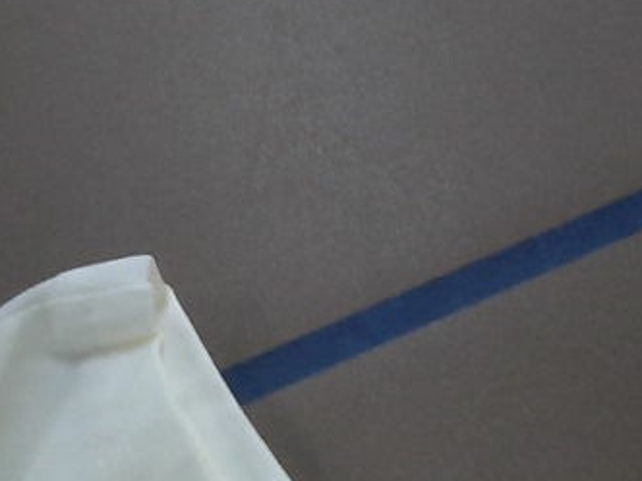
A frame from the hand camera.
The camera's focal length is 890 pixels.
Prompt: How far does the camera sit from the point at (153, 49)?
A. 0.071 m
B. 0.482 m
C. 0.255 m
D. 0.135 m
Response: C

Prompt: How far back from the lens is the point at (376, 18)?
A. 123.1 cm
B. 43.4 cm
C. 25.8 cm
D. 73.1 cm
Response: C

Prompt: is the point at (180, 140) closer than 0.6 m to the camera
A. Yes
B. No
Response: A

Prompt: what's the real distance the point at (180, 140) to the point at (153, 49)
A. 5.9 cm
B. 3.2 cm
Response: B

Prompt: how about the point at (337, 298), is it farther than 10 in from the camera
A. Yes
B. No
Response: B

